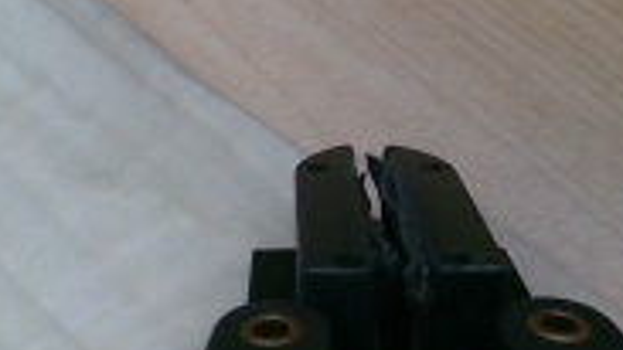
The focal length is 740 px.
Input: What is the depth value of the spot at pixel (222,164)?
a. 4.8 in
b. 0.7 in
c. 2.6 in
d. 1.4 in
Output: a
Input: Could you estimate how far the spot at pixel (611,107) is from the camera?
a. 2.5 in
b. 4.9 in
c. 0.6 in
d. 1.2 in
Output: b
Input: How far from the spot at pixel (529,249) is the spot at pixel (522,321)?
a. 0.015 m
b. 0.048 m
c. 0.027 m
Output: b
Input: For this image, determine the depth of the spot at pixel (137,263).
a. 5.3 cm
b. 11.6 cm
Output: b
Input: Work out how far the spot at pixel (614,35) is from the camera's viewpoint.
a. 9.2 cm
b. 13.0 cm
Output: b
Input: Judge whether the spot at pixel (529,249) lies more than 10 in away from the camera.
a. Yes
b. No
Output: b
